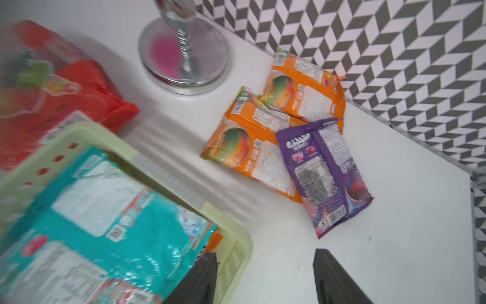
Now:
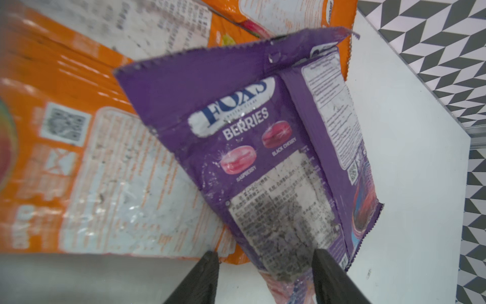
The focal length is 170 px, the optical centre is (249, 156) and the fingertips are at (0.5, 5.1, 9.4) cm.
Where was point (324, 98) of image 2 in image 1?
[327, 139]
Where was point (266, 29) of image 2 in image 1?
[307, 118]
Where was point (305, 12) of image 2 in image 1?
[322, 111]
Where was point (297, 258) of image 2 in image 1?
[318, 194]
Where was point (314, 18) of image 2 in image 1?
[326, 112]
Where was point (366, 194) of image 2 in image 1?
[355, 181]
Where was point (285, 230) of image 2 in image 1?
[313, 181]
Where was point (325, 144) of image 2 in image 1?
[328, 155]
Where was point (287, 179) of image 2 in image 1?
[314, 164]
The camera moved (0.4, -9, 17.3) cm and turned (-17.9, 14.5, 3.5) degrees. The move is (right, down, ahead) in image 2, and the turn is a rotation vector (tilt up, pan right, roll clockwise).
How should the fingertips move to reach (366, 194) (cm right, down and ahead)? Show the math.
In image 1: (355, 181)
Lens distortion: small
With the camera's turn undone = (355, 181) rotated by (17.9, -14.5, -3.5) degrees = (302, 123)
Disparity in y = 123 - 194 = -71 px
Pixels from centre = 123 - 156 = -33 px
Depth = (focal length * move down - pixels from centre * move ahead) / disparity = (170 * (-9) - (-33) * 17.3) / (-71) = (-1530 - (-570.9)) / (-71) = -959.1 / (-71) = 13.5 cm
Right of the camera ≈ 9.3 cm
Down from the camera ≈ 2.8 cm
Offset = (right, down, depth) - fingertips = (9.3, 2.8, 13.5) - (0.5, 5.1, 9.4) = (8.8, -2.3, 4.1) cm
Would the fingertips close on that exact spot? no
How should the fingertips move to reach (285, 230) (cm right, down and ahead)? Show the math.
In image 1: (313, 181)
Lens distortion: small
With the camera's turn undone = (313, 181) rotated by (17.9, -14.5, -3.5) degrees = (267, 125)
Disparity in y = 125 - 230 = -105 px
Pixels from centre = 125 - 156 = -31 px
Depth = (focal length * move down - pixels from centre * move ahead) / disparity = (170 * (-9) - (-31) * 17.3) / (-105) = (-1530 - (-536.3)) / (-105) = -993.7 / (-105) = 9.5 cm
Right of the camera ≈ 2.0 cm
Down from the camera ≈ 3.8 cm
Offset = (right, down, depth) - fingertips = (2.0, 3.8, 9.5) - (0.5, 5.1, 9.4) = (1.5, -1.3, 0.1) cm
Would the fingertips close on that exact spot? maybe
